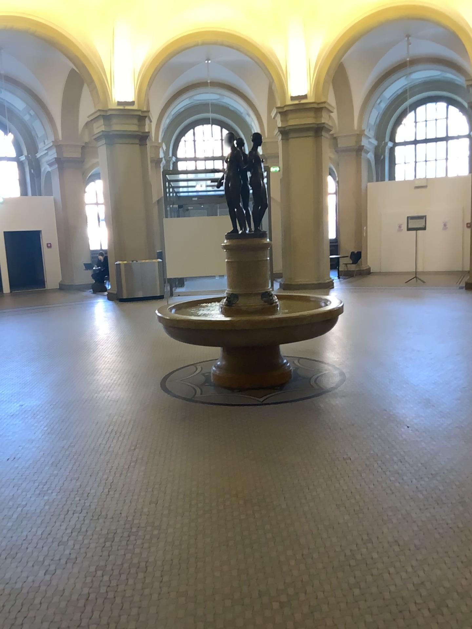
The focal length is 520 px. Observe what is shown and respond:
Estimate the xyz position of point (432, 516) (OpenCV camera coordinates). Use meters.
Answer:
(1.04, 1.10, 2.75)

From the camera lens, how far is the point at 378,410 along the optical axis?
4363 mm

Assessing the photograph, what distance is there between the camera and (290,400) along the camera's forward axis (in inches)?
187

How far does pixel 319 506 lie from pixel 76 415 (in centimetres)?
247

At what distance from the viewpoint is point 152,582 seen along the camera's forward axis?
2.32 m

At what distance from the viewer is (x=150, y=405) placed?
4.71m

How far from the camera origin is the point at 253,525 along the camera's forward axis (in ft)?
8.94

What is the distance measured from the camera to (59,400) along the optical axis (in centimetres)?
492

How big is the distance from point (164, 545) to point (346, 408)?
231 cm

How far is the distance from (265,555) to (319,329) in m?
2.69

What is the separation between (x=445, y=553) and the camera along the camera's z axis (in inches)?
96.0

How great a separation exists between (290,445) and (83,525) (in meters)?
1.56

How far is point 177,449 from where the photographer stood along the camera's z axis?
3.74m

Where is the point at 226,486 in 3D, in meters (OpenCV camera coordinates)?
(-0.05, 1.09, 3.17)

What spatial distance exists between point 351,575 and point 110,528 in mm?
1265

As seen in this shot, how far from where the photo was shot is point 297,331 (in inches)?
188

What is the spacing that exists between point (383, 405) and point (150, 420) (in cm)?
199

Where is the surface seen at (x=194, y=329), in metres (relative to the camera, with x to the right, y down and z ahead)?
(-0.38, 0.20, 4.88)
